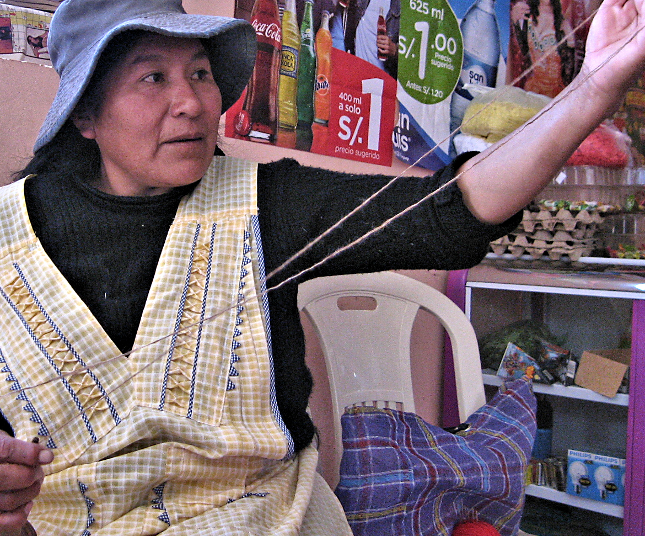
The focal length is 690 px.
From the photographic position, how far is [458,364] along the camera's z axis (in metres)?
1.38

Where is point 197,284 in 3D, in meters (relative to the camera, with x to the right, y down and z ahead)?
(-0.16, 0.02, 0.89)

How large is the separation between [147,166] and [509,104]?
3.11 ft

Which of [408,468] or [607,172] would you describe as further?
[607,172]

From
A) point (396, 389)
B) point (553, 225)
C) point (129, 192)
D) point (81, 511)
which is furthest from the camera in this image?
point (553, 225)

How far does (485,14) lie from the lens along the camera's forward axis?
1.93 m

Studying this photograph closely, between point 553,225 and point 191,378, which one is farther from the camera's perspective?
point 553,225

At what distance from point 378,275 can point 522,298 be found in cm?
53

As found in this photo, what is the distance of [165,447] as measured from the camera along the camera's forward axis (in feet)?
2.60

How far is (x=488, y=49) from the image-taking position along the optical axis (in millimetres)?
1940

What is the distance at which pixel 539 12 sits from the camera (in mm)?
2070

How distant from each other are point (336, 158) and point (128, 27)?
80 centimetres

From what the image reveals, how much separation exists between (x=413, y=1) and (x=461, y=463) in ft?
3.88

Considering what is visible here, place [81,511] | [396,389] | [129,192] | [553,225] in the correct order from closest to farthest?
[81,511]
[129,192]
[396,389]
[553,225]

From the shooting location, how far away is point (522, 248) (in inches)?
69.1

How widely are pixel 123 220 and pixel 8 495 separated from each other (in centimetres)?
40

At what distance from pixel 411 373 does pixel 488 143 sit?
1.88 feet

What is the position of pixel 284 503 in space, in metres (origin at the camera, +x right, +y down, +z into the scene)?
(-0.05, 0.29, 0.86)

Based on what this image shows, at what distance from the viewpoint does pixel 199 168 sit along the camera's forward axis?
0.93m

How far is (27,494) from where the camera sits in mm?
673

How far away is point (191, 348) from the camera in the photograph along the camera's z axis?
0.85m

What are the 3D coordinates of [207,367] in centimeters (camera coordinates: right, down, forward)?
(-14, 12, 85)

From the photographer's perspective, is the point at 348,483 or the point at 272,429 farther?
the point at 348,483
